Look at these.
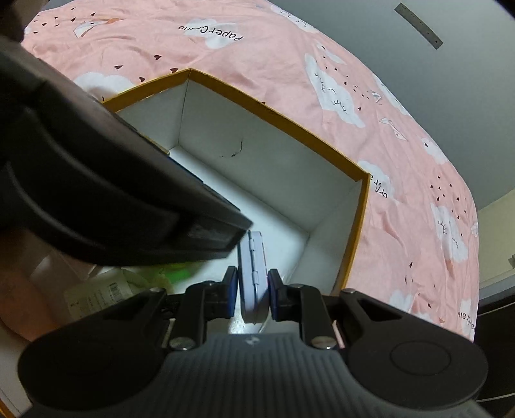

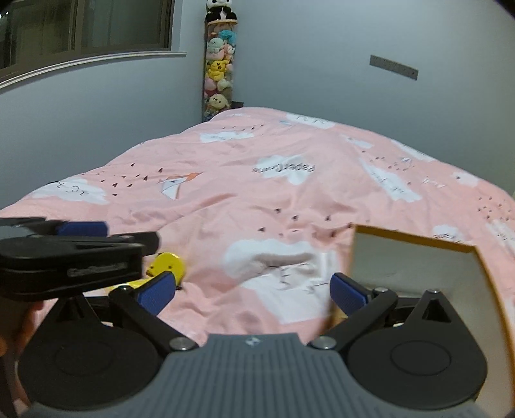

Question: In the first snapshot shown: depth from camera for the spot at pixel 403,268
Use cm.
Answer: 27.8cm from the camera.

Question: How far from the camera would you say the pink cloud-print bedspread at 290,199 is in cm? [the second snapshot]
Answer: Its depth is about 56.7cm.

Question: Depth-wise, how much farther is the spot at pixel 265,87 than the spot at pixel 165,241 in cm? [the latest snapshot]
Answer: Approximately 158.5cm.

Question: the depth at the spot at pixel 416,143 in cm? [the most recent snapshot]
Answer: 170.2cm.

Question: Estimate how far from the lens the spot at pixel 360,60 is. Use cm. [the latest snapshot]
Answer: I'd say 154.7cm.

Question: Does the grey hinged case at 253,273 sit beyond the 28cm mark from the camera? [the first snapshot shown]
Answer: No.

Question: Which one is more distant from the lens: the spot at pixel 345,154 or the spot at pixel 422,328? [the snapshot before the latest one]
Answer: The farther one is the spot at pixel 345,154.

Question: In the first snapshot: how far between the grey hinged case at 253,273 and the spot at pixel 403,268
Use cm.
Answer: Approximately 26.4cm.

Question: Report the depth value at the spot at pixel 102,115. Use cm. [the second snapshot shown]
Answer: Looks like 120.3cm.

